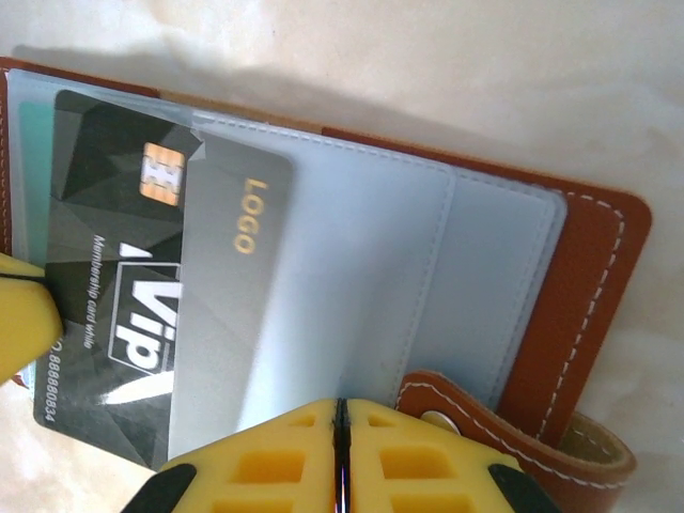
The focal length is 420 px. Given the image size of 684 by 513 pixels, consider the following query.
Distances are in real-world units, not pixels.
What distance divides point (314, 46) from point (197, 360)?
0.072 metres

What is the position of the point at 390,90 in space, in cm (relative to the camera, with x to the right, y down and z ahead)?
(0.9, -3.2, 8.0)

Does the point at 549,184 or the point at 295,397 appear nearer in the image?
the point at 549,184

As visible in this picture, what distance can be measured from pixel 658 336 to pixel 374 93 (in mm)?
67

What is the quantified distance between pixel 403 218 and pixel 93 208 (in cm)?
7.0

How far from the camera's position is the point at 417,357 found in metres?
0.080

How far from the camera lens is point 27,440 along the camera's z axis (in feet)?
0.517

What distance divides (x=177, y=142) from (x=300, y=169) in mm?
26

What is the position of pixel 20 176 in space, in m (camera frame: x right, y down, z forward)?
(-0.077, -0.020, 0.100)

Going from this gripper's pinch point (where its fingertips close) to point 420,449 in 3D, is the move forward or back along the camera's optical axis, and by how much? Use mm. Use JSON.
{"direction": "back", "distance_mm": 24}

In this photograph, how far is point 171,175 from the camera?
3.39 inches

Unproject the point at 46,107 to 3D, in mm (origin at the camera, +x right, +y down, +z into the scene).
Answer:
(-66, -34, 93)

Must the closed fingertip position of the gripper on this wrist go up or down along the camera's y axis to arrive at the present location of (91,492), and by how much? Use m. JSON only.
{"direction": "down", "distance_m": 0.047}

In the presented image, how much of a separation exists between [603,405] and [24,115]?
0.137 metres

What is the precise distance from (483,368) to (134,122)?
0.276 feet

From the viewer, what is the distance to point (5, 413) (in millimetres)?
160

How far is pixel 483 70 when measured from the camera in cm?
7.3

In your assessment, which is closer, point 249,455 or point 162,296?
point 249,455

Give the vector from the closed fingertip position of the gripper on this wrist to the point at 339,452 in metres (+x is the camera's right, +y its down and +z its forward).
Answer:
(-0.001, 0.001, -0.015)

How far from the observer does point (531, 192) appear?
7.0cm

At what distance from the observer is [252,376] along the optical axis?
9.2 cm

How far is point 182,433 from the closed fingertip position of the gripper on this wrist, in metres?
0.041

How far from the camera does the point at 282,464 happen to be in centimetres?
7.0

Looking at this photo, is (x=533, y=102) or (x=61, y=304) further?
(x=61, y=304)

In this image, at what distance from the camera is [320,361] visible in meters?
0.087
